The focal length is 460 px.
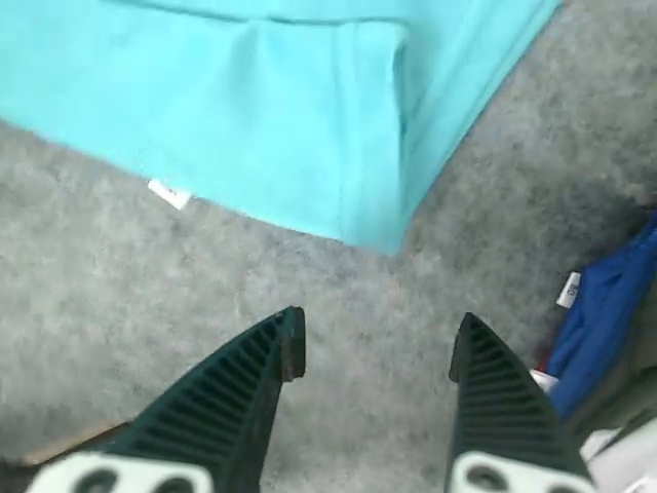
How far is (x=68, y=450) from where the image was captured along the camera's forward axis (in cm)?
21.3

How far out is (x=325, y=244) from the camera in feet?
0.574

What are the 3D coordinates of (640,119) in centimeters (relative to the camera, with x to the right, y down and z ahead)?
(10.3, -4.3, 15.8)

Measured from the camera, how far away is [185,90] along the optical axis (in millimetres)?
153

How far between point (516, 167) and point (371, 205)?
2.09 inches

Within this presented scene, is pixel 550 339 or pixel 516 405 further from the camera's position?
pixel 550 339

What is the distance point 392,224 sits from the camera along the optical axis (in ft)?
0.552

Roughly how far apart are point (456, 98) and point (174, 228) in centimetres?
11.0

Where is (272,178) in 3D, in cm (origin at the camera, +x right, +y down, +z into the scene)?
(-2.3, -2.4, 16.4)

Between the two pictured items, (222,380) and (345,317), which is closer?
(222,380)

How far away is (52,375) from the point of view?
19.7cm

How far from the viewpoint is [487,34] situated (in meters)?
0.147

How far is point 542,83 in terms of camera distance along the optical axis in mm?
153

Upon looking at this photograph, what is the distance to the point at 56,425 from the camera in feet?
0.682

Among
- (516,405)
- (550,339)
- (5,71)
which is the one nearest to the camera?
(516,405)

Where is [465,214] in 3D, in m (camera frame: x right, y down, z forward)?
(0.047, -0.012, 0.171)

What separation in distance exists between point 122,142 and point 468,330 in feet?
0.419

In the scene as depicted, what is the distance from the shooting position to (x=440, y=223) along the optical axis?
172 millimetres

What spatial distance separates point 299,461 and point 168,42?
0.182 meters

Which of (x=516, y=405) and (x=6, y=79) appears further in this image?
(x=6, y=79)

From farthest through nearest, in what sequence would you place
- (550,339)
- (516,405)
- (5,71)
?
1. (550,339)
2. (5,71)
3. (516,405)

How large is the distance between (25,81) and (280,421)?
0.534 feet

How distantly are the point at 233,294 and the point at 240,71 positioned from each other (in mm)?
83
